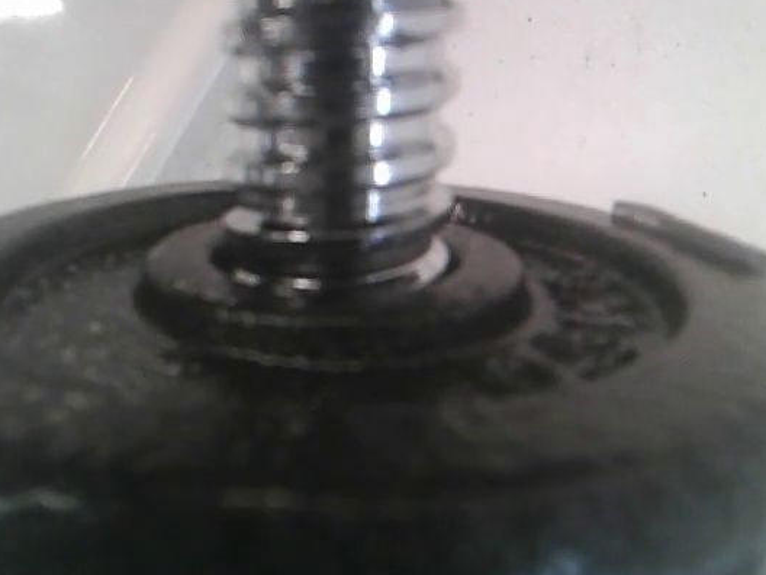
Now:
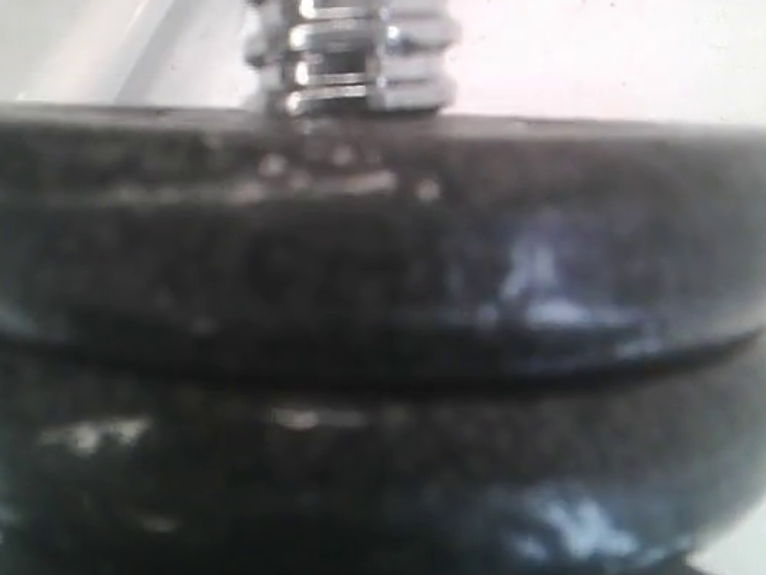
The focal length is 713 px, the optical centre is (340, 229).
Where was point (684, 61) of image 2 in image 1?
[679, 117]
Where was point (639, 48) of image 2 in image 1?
[638, 105]
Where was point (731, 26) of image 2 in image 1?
[723, 85]
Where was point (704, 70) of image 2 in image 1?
[697, 125]
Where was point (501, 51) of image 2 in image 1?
[513, 108]
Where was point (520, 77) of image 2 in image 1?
[530, 131]
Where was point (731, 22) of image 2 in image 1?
[723, 81]
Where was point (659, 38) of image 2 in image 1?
[656, 96]
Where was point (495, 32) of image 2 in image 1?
[507, 91]
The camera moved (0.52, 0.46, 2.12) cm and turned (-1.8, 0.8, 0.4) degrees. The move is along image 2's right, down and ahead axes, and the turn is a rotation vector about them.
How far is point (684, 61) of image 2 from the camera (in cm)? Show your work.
In image 1: (679, 117)
Lens distortion: small
With the camera's turn undone = (679, 117) rotated by (1.8, -0.8, -0.4) degrees = (668, 92)
Disparity in y = 92 - 61 = 31 px
Pixels from centre = 92 - 229 = -137 px
Depth = (focal length * move down - pixels from centre * move ahead) / disparity = (713 * 0.46 - (-137) * 2.12) / 31 = (327.98 - (-290.44)) / 31 = 618.42 / 31 = 19.9 cm
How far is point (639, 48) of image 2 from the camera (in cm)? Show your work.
In image 1: (638, 105)
Lens distortion: small
With the camera's turn undone = (638, 105) rotated by (1.8, -0.8, -0.4) degrees = (627, 81)
Disparity in y = 81 - 48 = 33 px
Pixels from centre = 81 - 229 = -148 px
Depth = (focal length * move down - pixels from centre * move ahead) / disparity = (713 * 0.46 - (-148) * 2.12) / 33 = (327.98 - (-313.76)) / 33 = 641.74 / 33 = 19.4 cm
